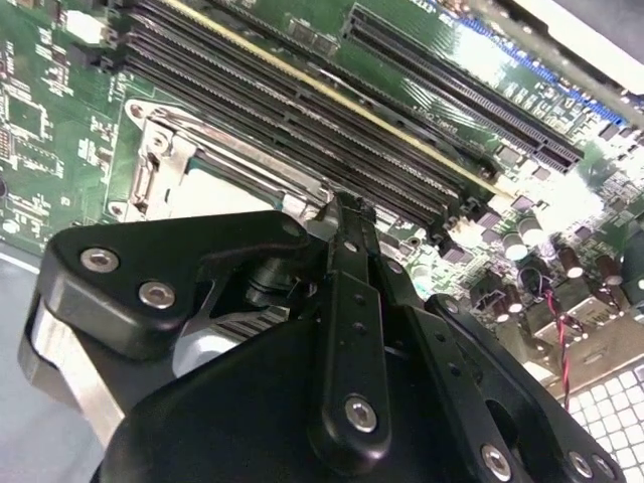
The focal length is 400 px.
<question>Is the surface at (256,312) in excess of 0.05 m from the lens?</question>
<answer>Yes</answer>
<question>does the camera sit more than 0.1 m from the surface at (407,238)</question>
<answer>Yes</answer>
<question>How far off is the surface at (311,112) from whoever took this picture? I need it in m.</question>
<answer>Estimated at 0.144 m.</answer>
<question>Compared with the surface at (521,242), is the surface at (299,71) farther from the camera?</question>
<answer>No</answer>
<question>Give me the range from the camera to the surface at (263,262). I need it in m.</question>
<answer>Roughly 0.103 m from the viewpoint.</answer>
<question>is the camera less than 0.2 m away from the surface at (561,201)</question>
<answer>Yes</answer>
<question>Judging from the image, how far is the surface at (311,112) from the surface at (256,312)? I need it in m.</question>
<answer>Close to 0.077 m.</answer>
